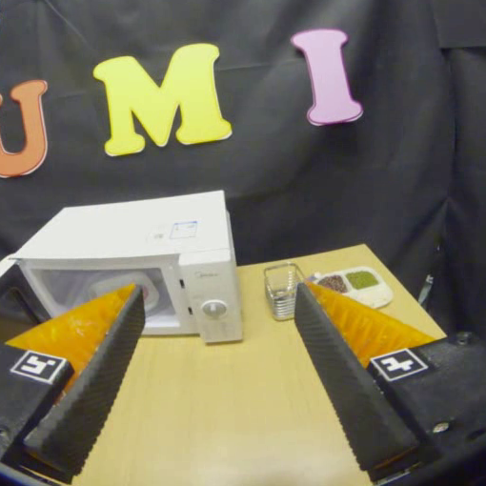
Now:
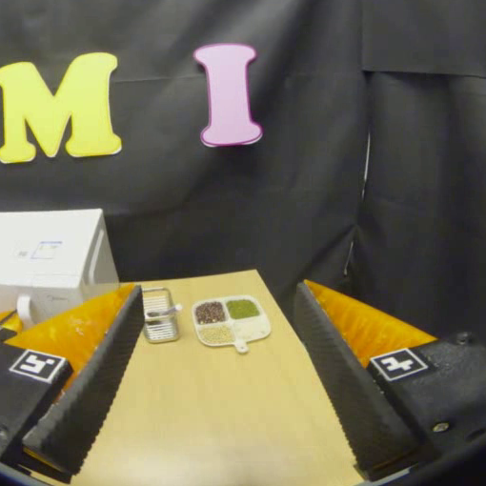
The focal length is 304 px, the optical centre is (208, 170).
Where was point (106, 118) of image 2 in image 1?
[214, 105]
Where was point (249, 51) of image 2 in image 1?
[341, 35]
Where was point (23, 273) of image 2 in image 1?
[165, 253]
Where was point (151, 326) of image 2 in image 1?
[279, 302]
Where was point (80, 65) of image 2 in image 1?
[183, 56]
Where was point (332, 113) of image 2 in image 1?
[419, 90]
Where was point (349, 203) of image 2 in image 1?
[441, 176]
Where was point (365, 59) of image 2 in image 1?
[440, 37]
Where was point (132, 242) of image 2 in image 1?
[247, 224]
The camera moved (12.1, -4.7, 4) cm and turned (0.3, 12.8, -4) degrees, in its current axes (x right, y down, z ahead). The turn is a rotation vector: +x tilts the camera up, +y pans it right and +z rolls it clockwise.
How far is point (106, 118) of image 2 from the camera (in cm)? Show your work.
Match in image 1: (214, 105)
Lens distortion: too large to triangulate
Depth by eye ≈ 74.8 cm
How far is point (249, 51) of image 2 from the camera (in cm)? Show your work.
Match in image 1: (341, 35)
Lens distortion: too large to triangulate
Depth by eye ≈ 74.8 cm
